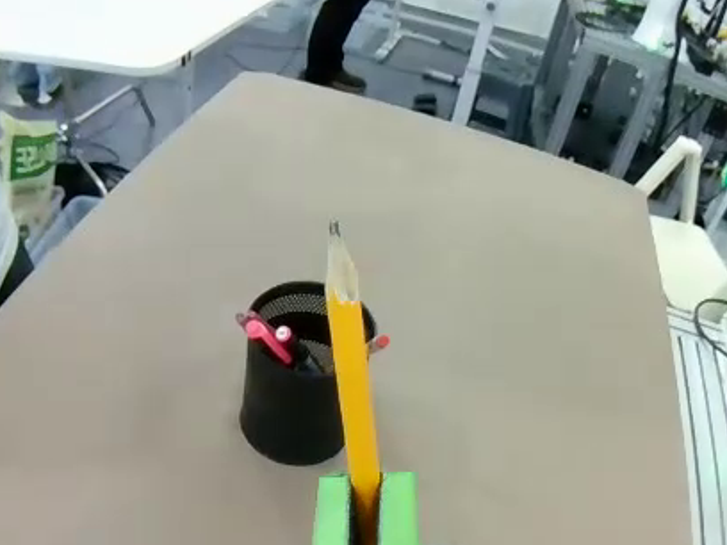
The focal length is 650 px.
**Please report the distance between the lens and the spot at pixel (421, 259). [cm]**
64.5cm.

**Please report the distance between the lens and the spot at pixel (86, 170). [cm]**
223.3cm.

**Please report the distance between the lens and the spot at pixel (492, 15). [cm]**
234.3cm.

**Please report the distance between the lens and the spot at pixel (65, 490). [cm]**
38.5cm.

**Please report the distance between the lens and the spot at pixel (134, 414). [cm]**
44.4cm.

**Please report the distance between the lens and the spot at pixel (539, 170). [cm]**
84.4cm.

